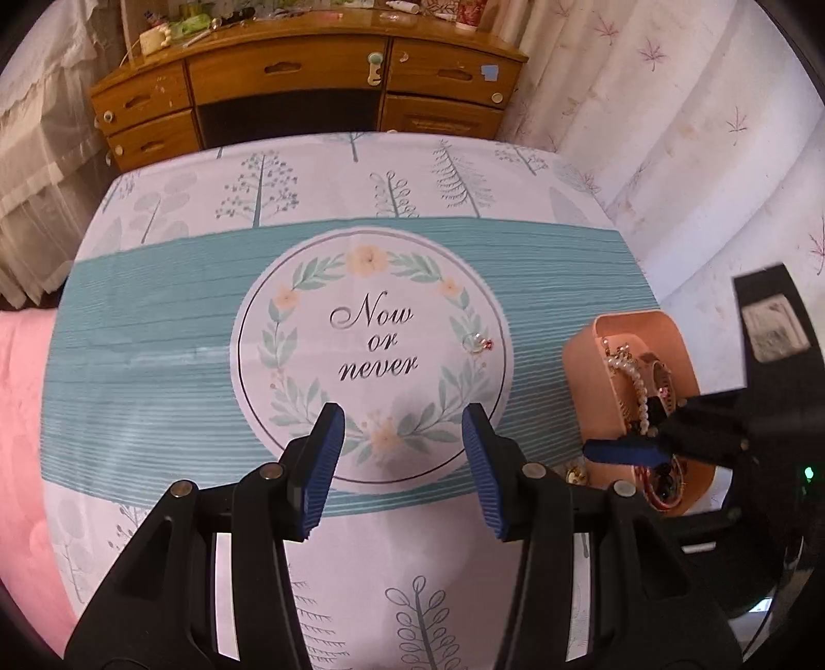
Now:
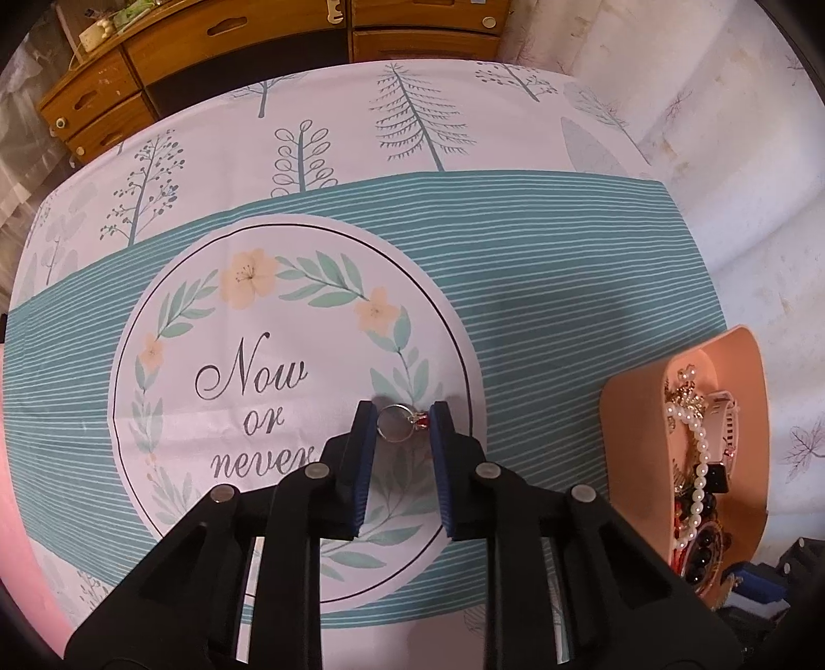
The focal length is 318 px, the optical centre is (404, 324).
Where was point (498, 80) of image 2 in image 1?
[510, 158]
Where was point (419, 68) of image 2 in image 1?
[458, 145]
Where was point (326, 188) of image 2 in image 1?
[412, 218]
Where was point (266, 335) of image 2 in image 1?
[385, 293]
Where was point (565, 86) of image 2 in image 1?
[553, 163]
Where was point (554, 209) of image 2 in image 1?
[544, 244]
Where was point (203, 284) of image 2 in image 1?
[333, 260]
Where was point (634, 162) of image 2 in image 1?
[598, 218]
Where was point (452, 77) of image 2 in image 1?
[480, 154]
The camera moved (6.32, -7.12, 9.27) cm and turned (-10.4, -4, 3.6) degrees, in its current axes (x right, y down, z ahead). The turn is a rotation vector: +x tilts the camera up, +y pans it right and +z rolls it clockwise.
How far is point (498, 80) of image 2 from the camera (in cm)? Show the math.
In image 1: (510, 158)
Lens distortion: too large to triangulate
Depth by eye ≈ 21.5 cm
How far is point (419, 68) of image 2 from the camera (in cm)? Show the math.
In image 1: (458, 145)
Lens distortion: too large to triangulate
Depth by eye ≈ 21.2 cm
